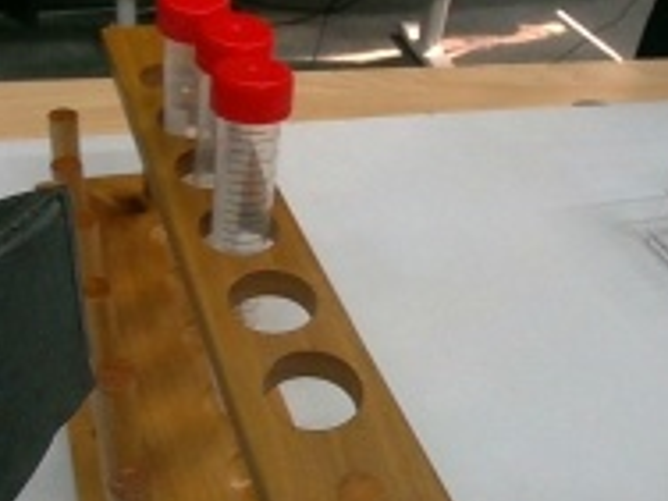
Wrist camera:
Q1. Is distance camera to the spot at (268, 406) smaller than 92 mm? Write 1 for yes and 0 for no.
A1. 0

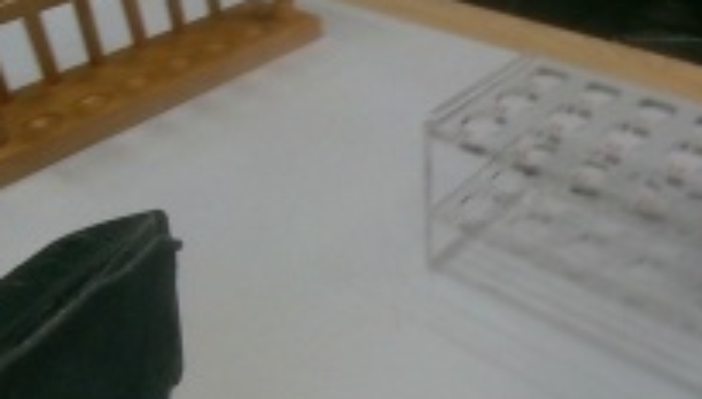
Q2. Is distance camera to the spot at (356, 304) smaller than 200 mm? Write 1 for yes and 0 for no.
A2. 0

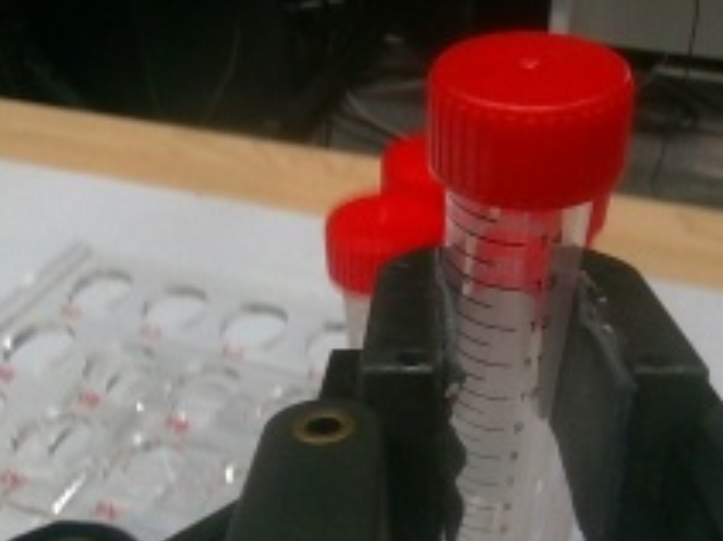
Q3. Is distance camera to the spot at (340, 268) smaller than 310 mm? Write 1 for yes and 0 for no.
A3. 1

